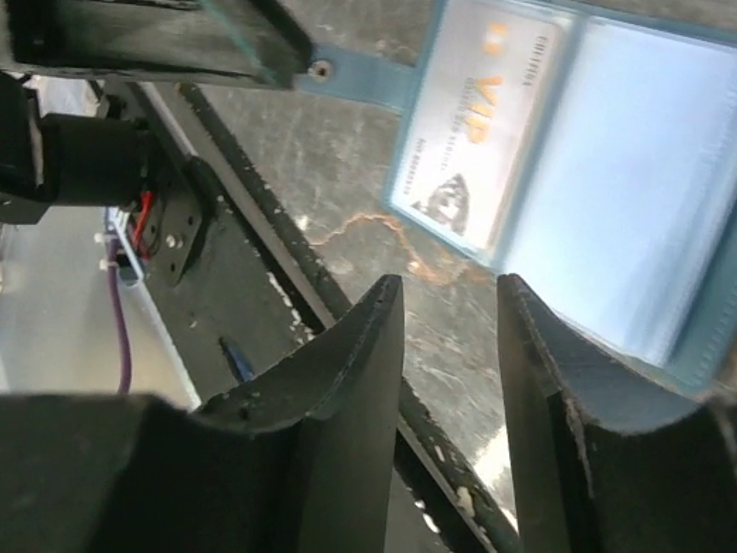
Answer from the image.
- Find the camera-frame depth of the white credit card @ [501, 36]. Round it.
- 9 in.
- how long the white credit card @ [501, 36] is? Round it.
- 4 in.
